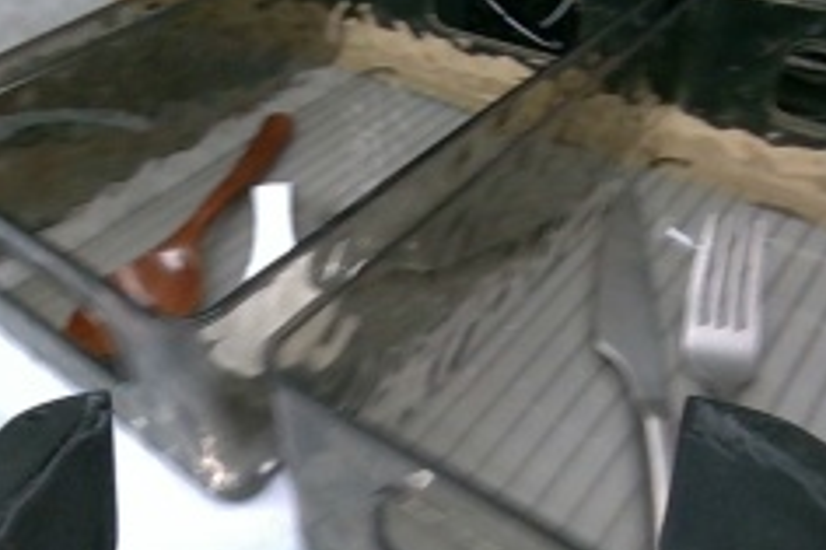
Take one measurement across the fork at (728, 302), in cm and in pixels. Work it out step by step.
True size ~ 2.5 cm
Edge pixels: (688, 301), (761, 303)
Apparent size = sqrt((761 - 688)**2 + (303 - 301)**2) = 73 px
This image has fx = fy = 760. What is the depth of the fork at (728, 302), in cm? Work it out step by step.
Depth = focal length * true size / apparent size = 760 * 2.5 / 73 = 26.0 cm
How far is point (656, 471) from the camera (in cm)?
23.0
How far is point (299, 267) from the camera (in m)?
0.19
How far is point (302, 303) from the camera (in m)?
0.20
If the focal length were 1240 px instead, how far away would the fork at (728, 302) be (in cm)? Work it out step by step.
Depth = focal length * true size / apparent size = 1240 * 2.5 / 73 = 42.5 cm
